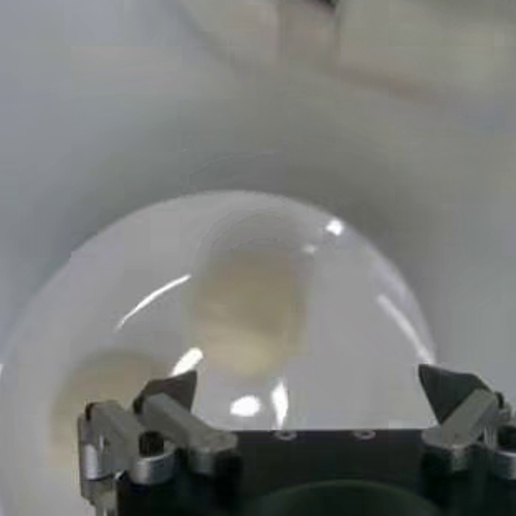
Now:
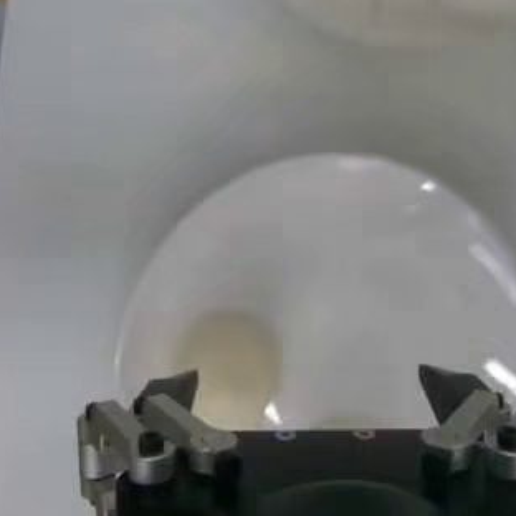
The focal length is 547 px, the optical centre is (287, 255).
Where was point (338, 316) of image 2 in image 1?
[235, 353]
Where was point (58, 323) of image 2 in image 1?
out of view
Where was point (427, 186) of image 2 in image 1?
[331, 223]
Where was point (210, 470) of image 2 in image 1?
on the gripper
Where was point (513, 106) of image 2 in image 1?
[423, 149]
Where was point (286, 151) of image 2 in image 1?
[189, 180]
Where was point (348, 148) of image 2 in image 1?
[254, 180]
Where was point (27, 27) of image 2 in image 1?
out of view
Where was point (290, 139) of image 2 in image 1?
[194, 168]
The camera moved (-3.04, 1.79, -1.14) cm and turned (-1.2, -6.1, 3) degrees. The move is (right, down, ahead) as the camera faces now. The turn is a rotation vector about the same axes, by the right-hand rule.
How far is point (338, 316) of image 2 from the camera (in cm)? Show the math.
In image 1: (235, 353)
Lens distortion: small
Corrected for the turn = (235, 353) rotated by (1.2, 6.1, -3) degrees = (298, 342)
Parallax in x = 298 - 338 = -40 px
Pixels from centre = 298 - 287 = 11 px
Depth = (focal length × move right - pixels from centre × move ahead) / parallax = (547 × (-3.04) - 11 × (-1.14)) / (-40) = (-1662.88 - (-12.54)) / (-40) = -1650.34 / (-40) = 41.3 cm
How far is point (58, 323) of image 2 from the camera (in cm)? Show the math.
In image 1: out of view, so can't triangulate
Estimated depth ≈ 38.6 cm
